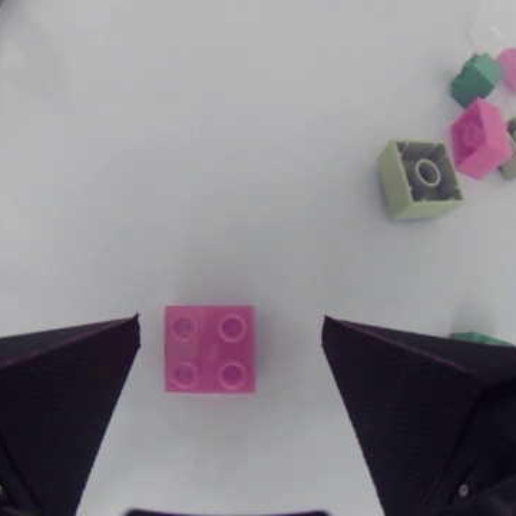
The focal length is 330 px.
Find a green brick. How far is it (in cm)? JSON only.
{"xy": [475, 83], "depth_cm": 13.9}
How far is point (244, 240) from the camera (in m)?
0.137
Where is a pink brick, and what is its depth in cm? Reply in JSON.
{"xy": [208, 330], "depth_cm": 10.9}
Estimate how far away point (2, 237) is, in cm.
13.8
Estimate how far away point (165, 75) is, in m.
0.162
